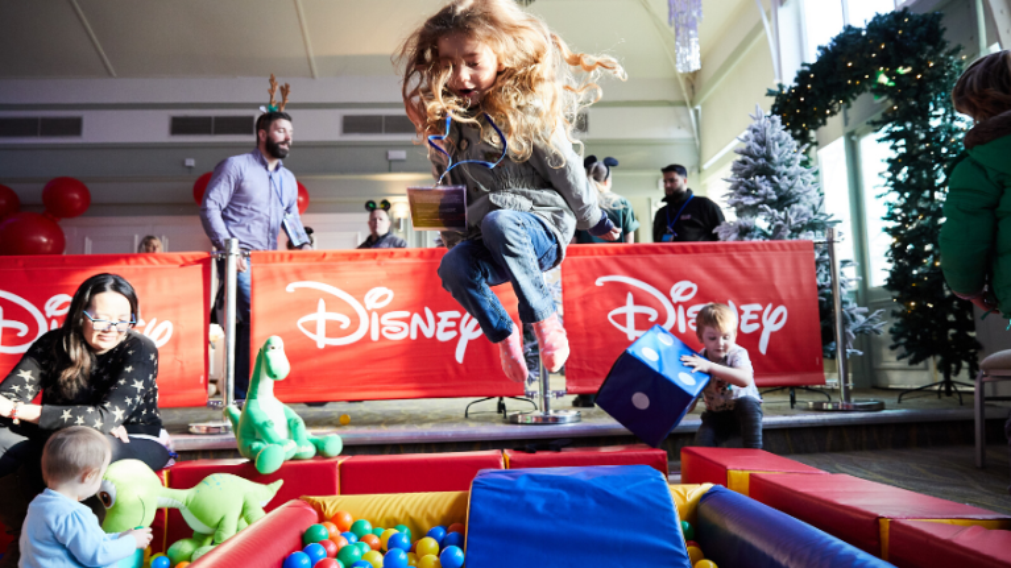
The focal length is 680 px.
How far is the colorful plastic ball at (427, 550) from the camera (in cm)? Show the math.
Opposite edges: (428, 536), (428, 567)
Real span ≈ 10.0 cm
Apparent span = 567 − 536 = 31 px
Depth = focal length × real span ÷ apparent span = 680 × 10.0 ÷ 31 = 219.4 cm
